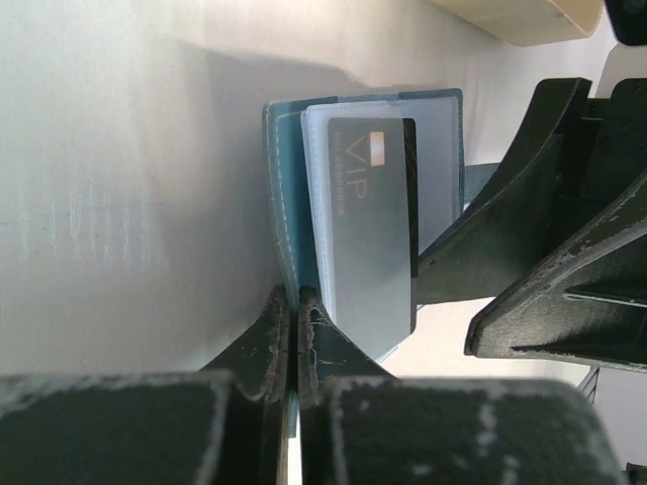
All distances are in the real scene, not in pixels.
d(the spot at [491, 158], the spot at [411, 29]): 11.7cm
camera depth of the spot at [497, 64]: 27.1cm
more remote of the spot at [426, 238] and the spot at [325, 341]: the spot at [426, 238]
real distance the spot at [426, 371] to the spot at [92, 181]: 21.1cm
